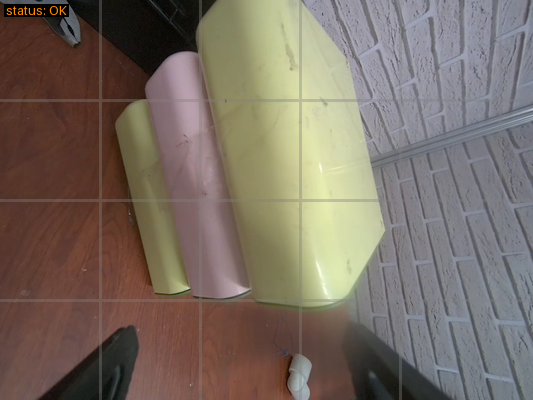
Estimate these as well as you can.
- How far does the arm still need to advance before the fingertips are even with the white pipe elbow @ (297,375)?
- 17.3 cm
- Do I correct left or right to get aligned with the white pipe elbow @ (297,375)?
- right
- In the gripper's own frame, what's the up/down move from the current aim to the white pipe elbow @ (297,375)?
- 36.4 cm down
